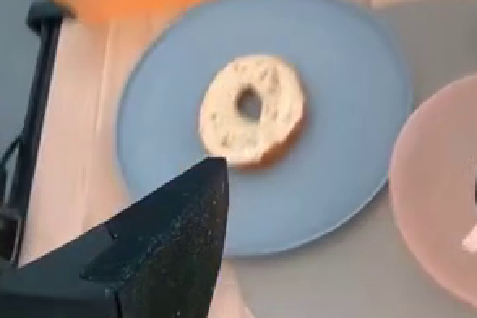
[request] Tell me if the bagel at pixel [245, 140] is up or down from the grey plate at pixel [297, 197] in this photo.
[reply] Up
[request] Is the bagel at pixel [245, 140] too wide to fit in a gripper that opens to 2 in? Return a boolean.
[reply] True
